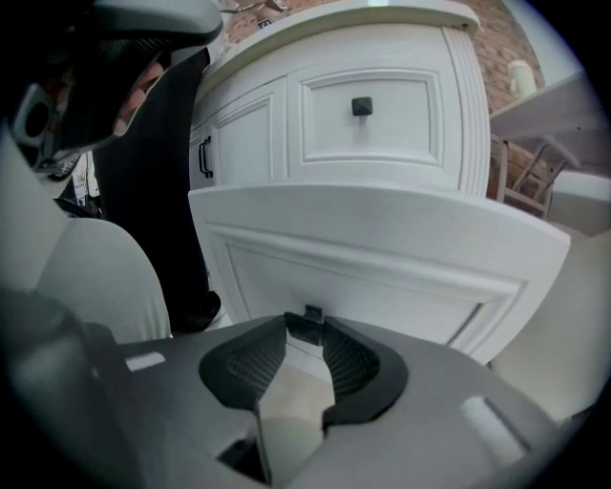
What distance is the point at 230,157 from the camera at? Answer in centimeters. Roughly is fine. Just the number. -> 31
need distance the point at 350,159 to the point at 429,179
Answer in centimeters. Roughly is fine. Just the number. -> 12
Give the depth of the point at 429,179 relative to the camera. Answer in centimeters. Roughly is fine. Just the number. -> 15
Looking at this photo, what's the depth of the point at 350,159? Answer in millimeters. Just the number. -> 195
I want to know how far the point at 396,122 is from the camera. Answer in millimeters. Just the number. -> 145
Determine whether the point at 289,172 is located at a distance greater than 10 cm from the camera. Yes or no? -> yes
